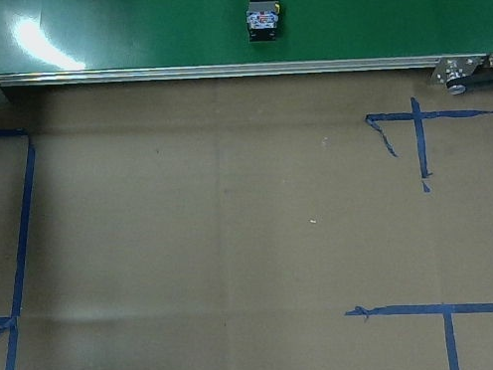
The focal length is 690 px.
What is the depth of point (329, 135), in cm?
87.0
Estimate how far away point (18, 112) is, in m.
0.907
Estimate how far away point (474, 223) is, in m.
0.816
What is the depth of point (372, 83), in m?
0.899
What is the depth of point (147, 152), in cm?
87.4
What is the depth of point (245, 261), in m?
0.805
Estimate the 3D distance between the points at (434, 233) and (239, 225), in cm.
22.9
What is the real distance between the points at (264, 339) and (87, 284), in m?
0.212
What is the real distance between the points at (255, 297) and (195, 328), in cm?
7.7
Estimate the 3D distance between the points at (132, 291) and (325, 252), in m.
0.229
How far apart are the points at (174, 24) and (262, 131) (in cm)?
17.5
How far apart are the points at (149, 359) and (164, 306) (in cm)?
5.9
